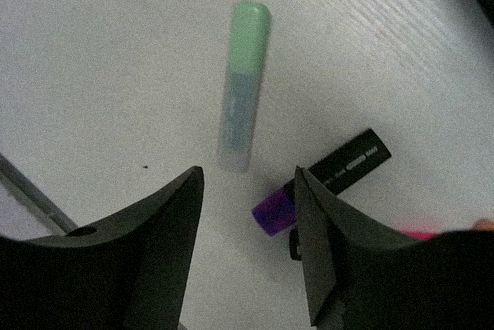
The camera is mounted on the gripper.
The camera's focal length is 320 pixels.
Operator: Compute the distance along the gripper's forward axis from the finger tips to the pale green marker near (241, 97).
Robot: 3 in
